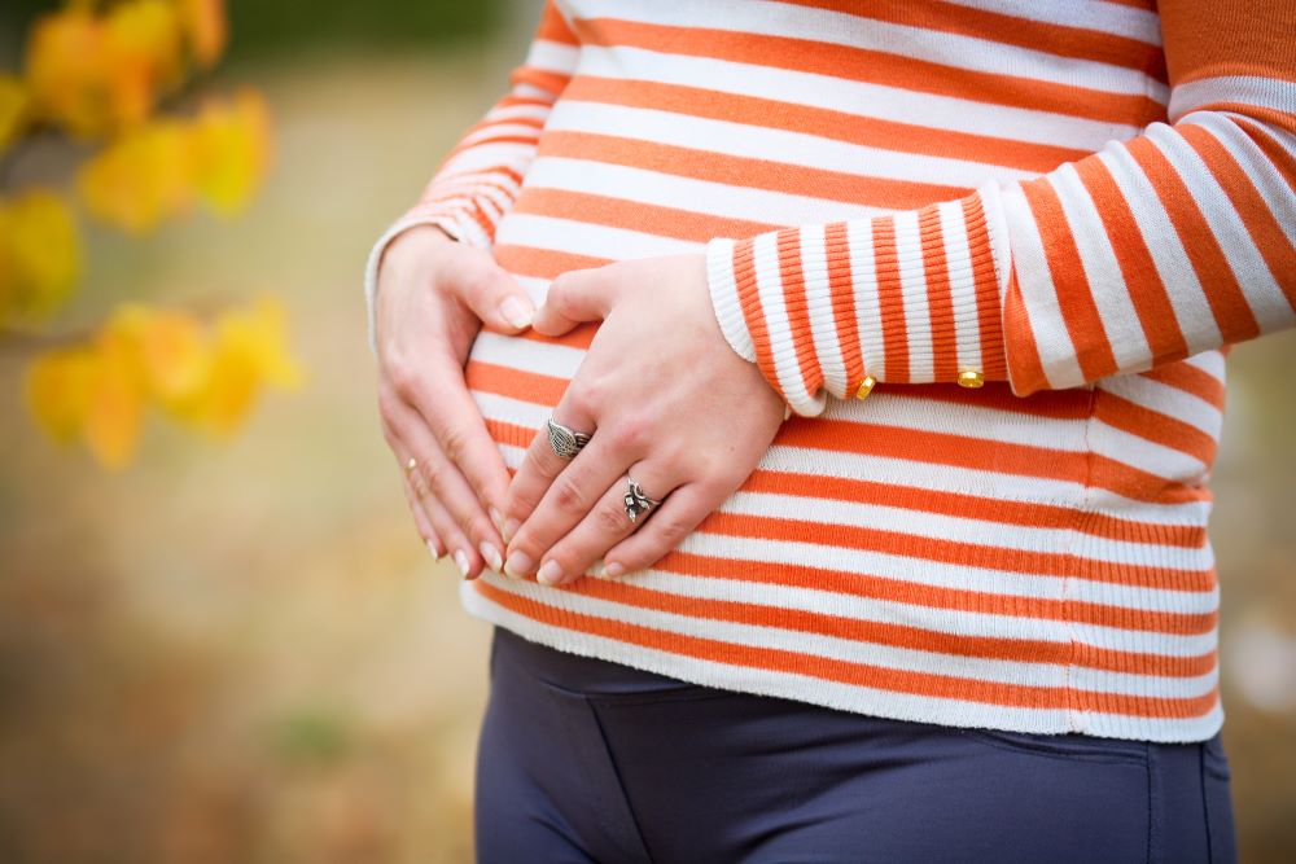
Question: Let me know the length of the sweater cuff at pixel (867, 299).
A: 0.125 m B: 0.186 m
Answer: A

